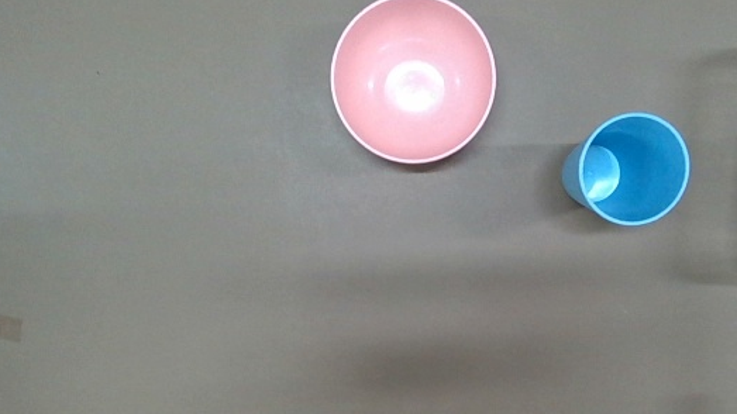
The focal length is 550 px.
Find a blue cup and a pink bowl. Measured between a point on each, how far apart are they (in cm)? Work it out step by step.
Blue cup: pixel (629, 172), depth ≈ 48.7 cm
Pink bowl: pixel (413, 69), depth ≈ 48.2 cm
Gap across the image ≈ 21.3 cm
Depth gap = 48.7 − 48.2 = 0.5 cm
Straight-line distance = √(gap across the image² + depth gap²) = √(21.3² + 0.5²) = 21.3 cm
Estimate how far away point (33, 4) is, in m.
0.48
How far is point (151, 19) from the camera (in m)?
0.48
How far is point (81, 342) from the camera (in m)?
0.53
